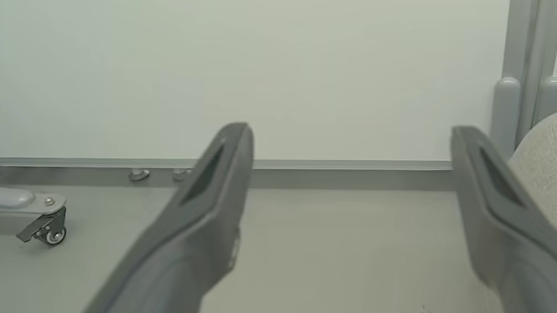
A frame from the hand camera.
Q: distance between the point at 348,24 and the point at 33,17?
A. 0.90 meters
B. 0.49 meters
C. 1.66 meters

B. 0.49 meters

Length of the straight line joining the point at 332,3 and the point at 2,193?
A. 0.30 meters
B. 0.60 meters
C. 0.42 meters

B. 0.60 meters

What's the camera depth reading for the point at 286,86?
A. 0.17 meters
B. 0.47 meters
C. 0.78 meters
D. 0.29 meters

C. 0.78 meters

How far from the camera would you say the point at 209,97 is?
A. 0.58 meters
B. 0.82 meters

B. 0.82 meters

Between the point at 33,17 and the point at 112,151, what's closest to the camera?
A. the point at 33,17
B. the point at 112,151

A. the point at 33,17

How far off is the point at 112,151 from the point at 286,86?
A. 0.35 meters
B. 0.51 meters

A. 0.35 meters

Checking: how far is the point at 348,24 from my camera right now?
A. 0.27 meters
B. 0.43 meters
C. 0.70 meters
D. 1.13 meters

C. 0.70 meters

